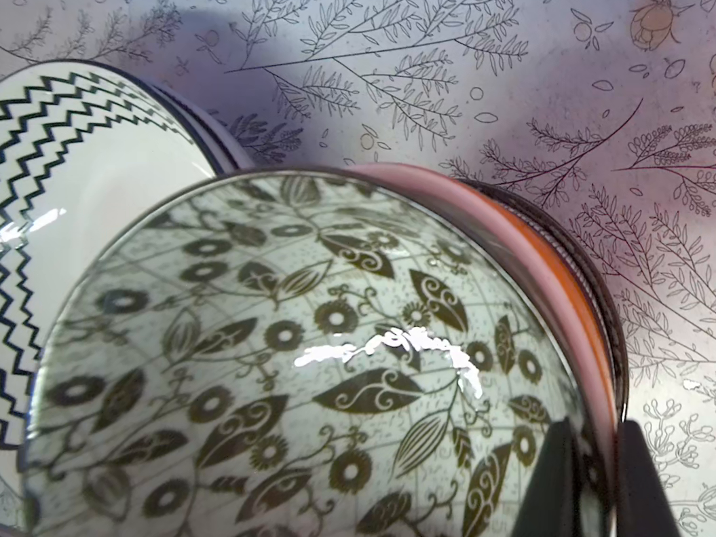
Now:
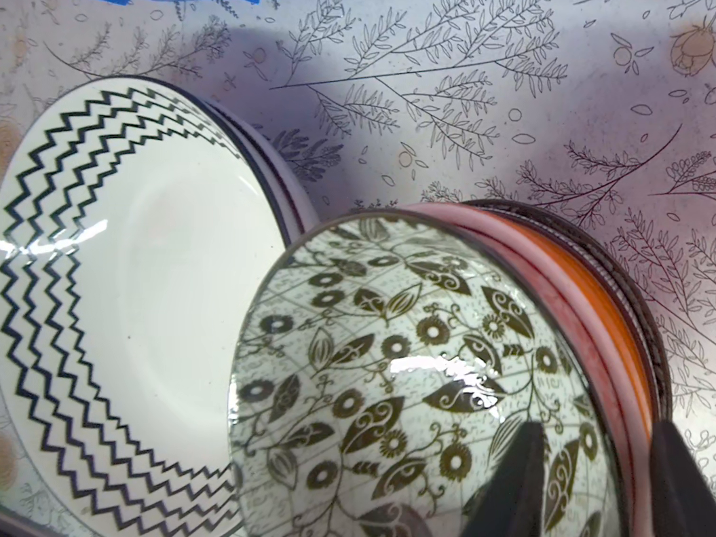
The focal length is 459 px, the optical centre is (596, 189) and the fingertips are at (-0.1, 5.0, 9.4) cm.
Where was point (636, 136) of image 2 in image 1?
[598, 112]
